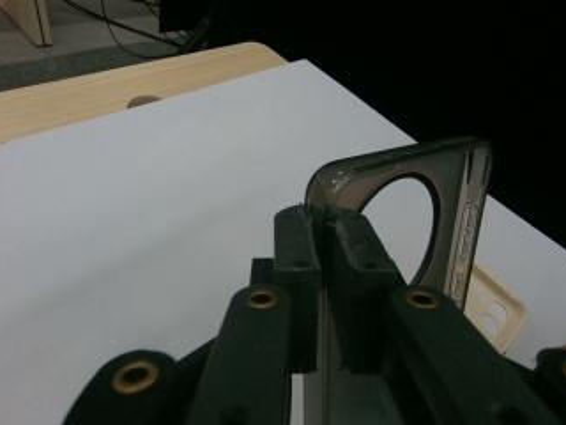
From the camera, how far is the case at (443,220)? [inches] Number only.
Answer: 6.4
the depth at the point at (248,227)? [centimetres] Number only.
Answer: 33.7
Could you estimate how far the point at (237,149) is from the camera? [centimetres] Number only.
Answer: 39.6
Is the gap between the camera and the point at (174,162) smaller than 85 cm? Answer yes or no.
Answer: Yes
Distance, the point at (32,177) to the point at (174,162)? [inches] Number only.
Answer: 4.5
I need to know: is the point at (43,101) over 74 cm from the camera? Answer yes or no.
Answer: No
